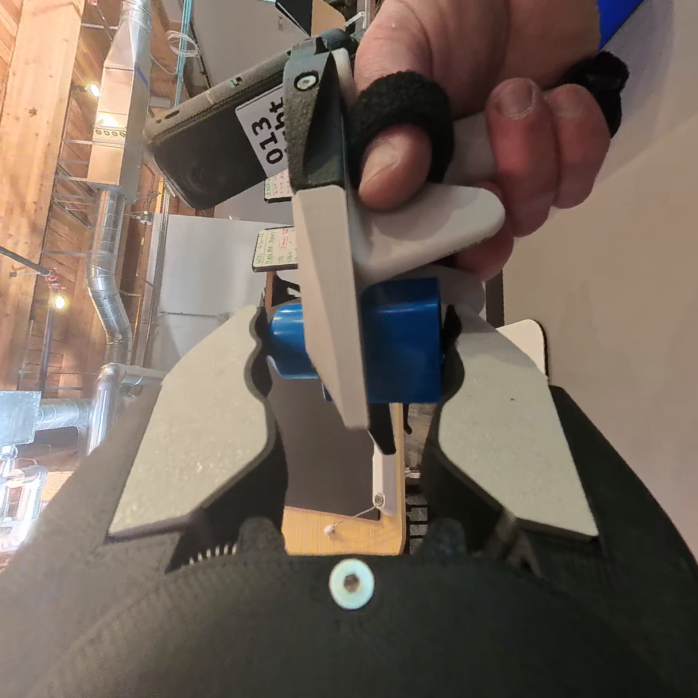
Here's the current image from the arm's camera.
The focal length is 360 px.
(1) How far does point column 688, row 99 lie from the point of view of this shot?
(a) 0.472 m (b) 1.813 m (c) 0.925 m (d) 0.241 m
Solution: d
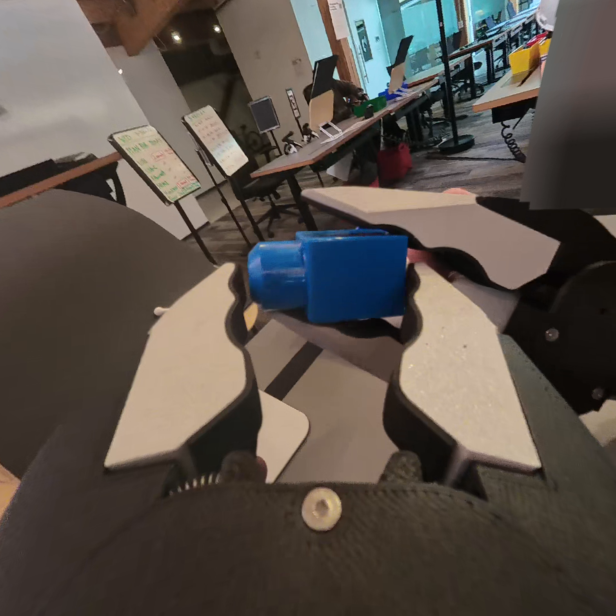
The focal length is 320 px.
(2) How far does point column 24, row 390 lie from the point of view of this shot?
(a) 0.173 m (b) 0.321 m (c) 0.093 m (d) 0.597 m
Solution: b
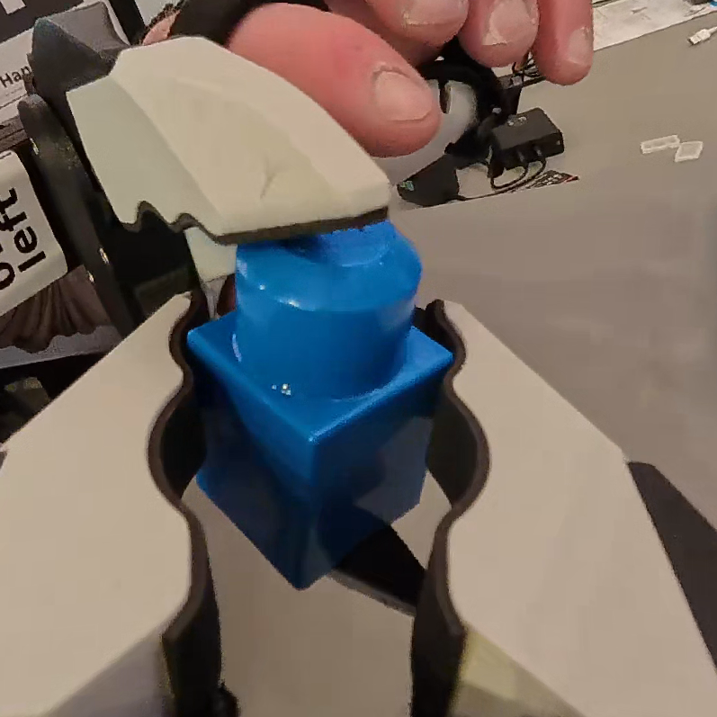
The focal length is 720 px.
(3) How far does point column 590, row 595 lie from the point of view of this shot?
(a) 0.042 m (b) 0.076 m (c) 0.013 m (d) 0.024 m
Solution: b
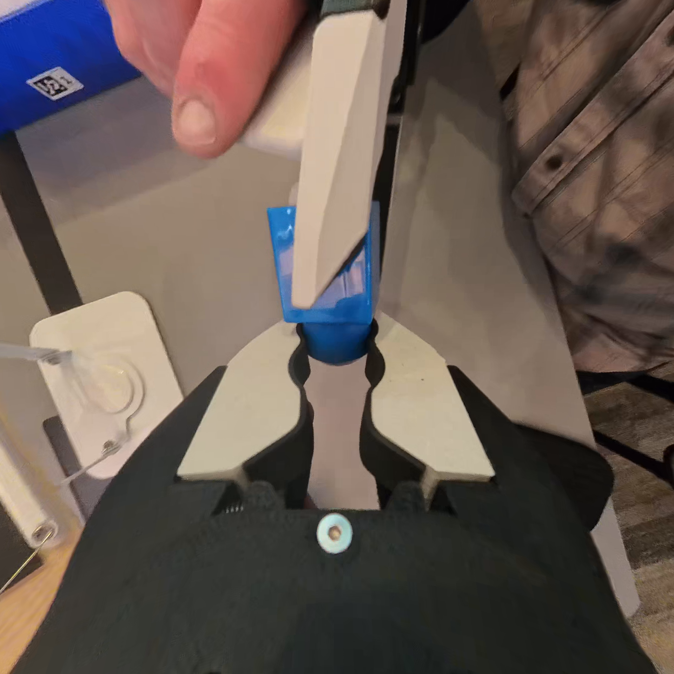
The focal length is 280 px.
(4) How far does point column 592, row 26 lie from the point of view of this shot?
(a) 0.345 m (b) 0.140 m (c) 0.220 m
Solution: c
